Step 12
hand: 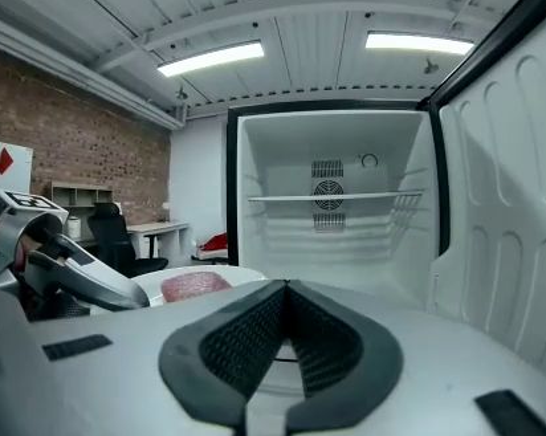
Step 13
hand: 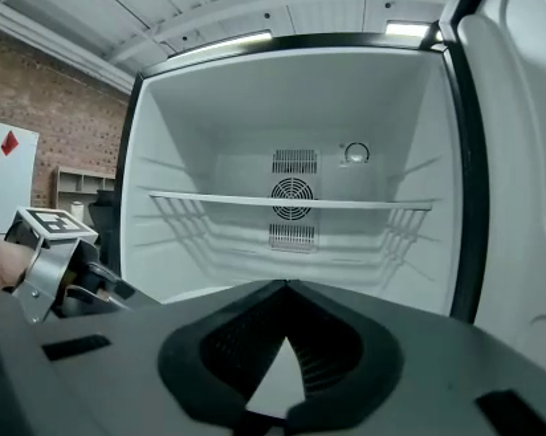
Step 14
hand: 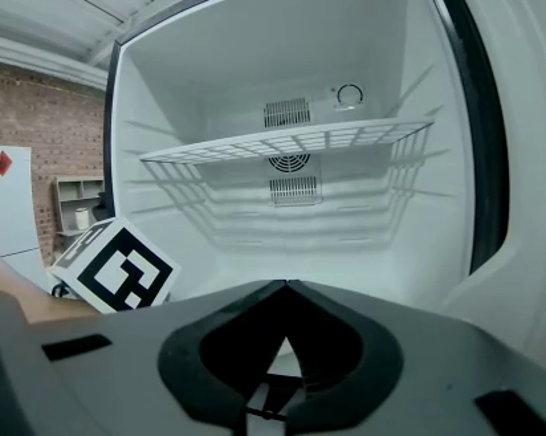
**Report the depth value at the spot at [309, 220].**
1.2 feet

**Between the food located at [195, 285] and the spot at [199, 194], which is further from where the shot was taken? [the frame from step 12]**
the spot at [199, 194]

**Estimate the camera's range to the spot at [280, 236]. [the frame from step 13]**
1.3 feet

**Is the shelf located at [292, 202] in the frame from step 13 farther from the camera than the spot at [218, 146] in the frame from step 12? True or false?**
false

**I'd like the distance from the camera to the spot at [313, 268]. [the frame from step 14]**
1.3 feet

